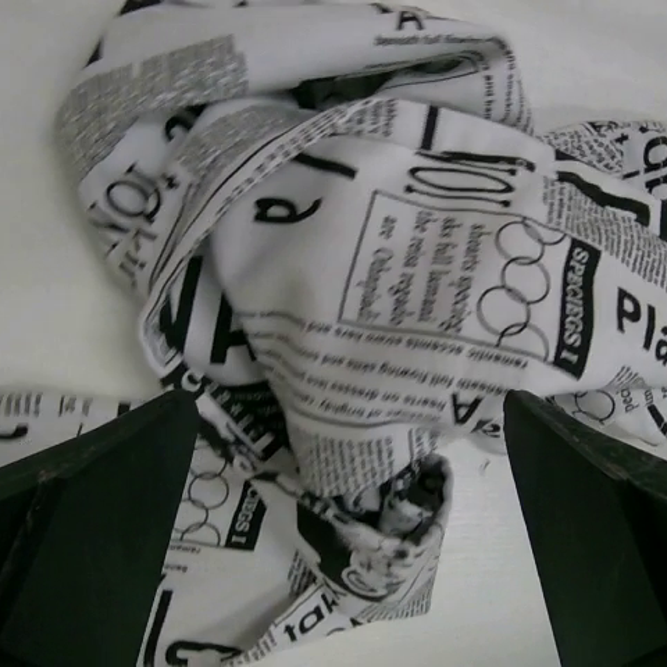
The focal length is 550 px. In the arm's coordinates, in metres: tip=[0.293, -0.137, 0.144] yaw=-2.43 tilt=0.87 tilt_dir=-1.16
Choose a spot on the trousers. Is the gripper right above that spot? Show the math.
Trousers: at (381, 278)
Where the gripper would land: (301, 372)
Offset right in the image ≈ 0.029 m
Offset up in the image ≈ 0.035 m
Image right, in the arm's axes = (cos(yaw), sin(yaw)) = (cos(-2.43), sin(-2.43)) = (-0.757, -0.653)
Image up, in the arm's axes = (-sin(yaw), cos(yaw)) = (0.653, -0.757)
Move = offset right · image right + offset up · image up = 0.029 · (-0.757, -0.653) + 0.035 · (0.653, -0.757) = (0.001, -0.045) m
New position = tip + move = (0.293, -0.137) + (0.001, -0.045) = (0.294, -0.182) m
Distance to move = √(0.001² + (-0.045)²) = 0.045 m
Lined up (within 0.02 m)? 0.045 ≥ 0.02, so no
